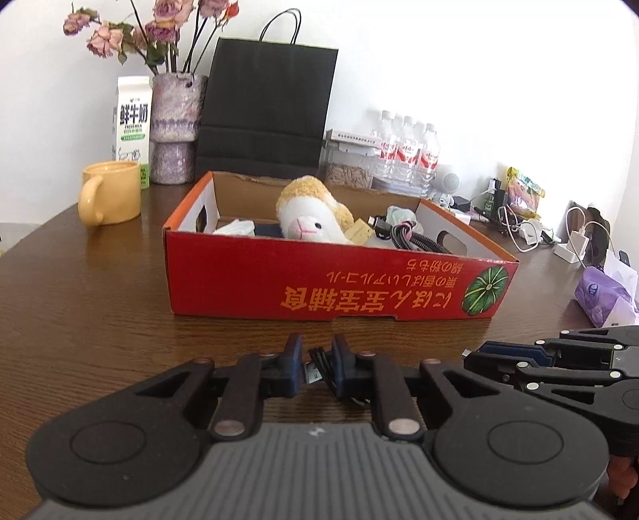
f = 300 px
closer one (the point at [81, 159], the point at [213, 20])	point at [213, 20]
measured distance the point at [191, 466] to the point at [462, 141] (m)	0.90
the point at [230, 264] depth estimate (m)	0.20
